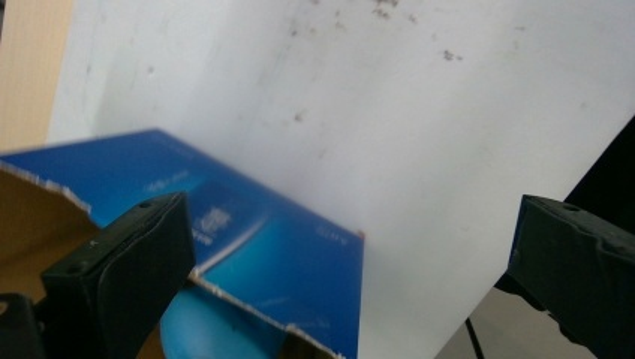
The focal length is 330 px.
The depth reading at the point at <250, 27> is 29.8 centimetres.
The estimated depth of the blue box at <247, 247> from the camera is 22.9 centimetres.
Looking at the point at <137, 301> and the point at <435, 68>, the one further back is the point at <435, 68>.
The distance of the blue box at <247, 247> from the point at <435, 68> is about 21.9 centimetres.
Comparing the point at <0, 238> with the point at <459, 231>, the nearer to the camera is the point at <0, 238>.
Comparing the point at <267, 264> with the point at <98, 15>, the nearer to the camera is the point at <267, 264>.
